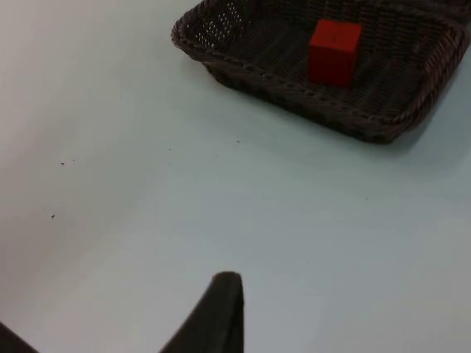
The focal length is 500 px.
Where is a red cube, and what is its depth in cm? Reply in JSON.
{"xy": [335, 51], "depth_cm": 53.3}
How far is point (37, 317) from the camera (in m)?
0.413
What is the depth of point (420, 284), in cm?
42.1
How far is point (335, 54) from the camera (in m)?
0.535
